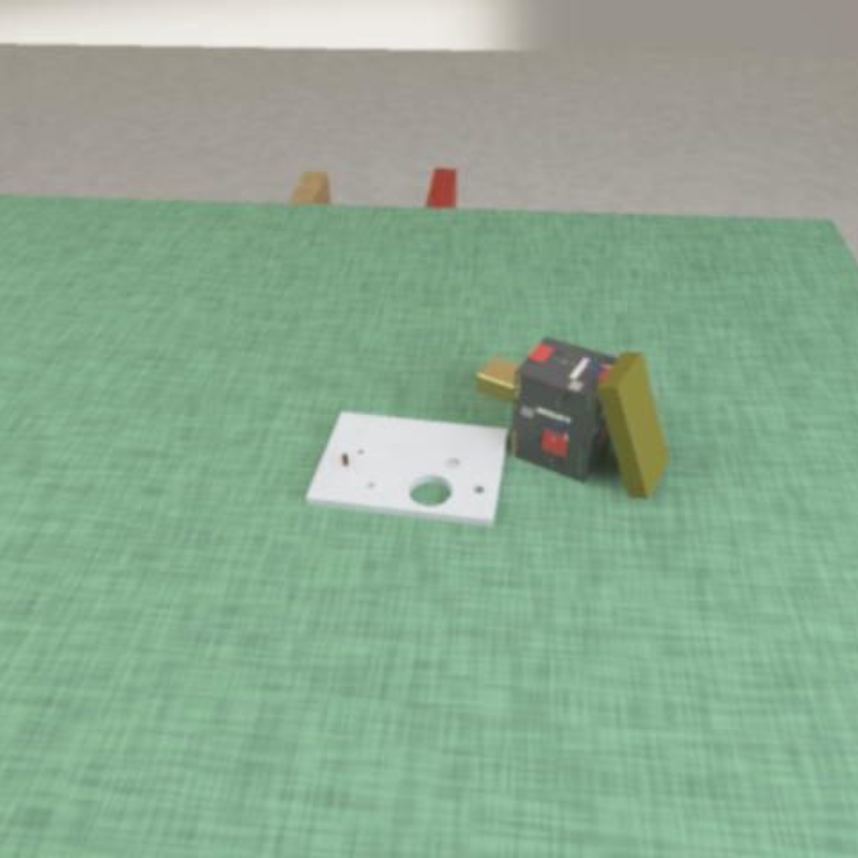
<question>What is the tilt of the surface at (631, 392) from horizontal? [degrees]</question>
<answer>68 deg.</answer>
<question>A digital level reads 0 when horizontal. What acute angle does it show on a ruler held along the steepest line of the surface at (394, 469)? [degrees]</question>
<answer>0 deg.</answer>
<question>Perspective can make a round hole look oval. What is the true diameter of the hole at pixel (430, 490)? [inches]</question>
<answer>1.5 inches.</answer>
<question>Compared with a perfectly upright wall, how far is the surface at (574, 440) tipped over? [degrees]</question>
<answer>0 deg.</answer>
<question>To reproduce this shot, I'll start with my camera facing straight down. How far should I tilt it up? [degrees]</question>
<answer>49 deg.</answer>
